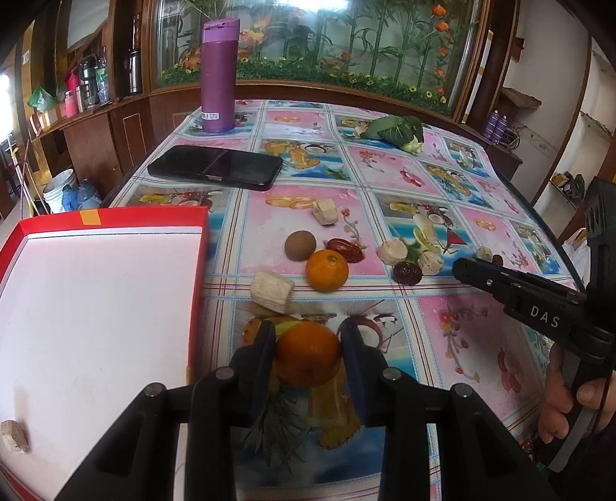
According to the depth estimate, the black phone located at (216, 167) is 266 millimetres from the camera.
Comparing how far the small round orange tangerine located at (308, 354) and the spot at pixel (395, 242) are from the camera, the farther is the spot at pixel (395, 242).
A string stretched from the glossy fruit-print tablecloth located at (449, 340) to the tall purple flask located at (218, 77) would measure 472 millimetres.
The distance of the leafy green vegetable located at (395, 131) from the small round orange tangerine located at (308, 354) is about 454 millimetres.
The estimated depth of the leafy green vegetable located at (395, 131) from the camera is 415 millimetres.
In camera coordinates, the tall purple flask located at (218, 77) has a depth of 311 millimetres.
